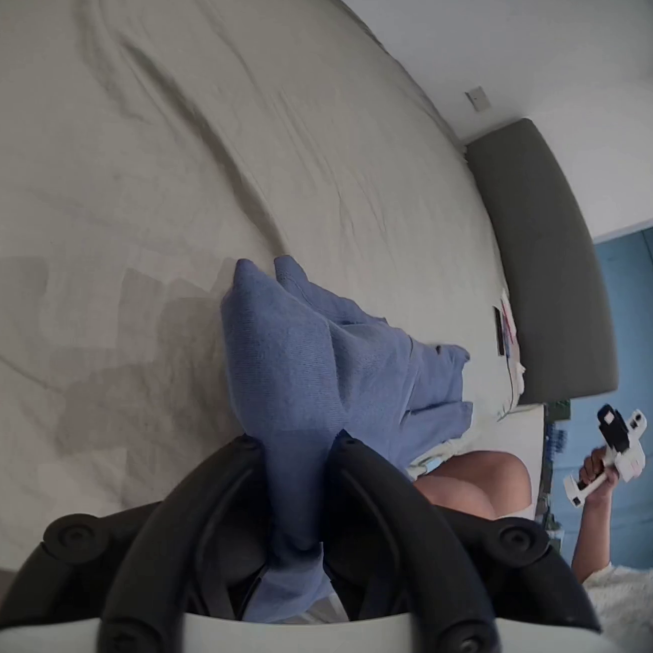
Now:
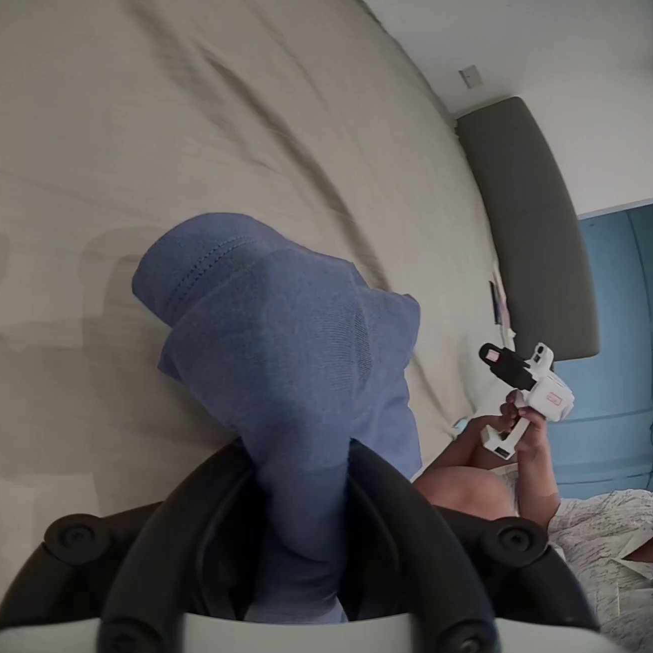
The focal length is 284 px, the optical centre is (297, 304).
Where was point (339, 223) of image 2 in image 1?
[222, 176]
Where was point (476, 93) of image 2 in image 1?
[485, 117]
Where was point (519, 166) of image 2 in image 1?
[530, 190]
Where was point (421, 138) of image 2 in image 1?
[402, 142]
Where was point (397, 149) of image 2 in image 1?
[354, 138]
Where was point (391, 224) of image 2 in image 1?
[319, 197]
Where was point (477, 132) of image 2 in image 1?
[487, 157]
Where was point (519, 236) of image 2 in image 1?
[531, 262]
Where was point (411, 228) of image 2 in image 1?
[357, 211]
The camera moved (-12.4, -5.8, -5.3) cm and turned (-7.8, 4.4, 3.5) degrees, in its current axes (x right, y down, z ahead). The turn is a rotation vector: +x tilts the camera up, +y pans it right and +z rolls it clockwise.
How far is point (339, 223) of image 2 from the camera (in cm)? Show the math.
Match in image 1: (222, 176)
Lens distortion: too large to triangulate
Depth by eye ≈ 24.9 cm
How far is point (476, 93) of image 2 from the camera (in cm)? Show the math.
Match in image 1: (485, 117)
Lens distortion: too large to triangulate
Depth by eye ≈ 113.8 cm
